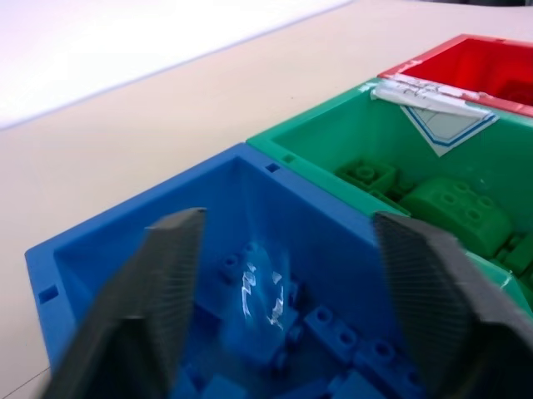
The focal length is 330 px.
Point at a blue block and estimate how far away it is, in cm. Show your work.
Position in the image: (339, 338)
Endpoints: (324, 343), (344, 323)
Size in the image = sqrt((344 - 324)**2 + (343 - 323)**2) = 28 px
True size ~ 1.4 cm
Depth = focal length * true size / size in the image = 330 * 1.4 / 28 = 16.5 cm
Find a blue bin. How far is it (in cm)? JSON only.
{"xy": [63, 273], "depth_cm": 13.2}
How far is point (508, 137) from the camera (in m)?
0.180
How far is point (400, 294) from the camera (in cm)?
8.3
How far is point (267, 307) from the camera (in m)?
0.171
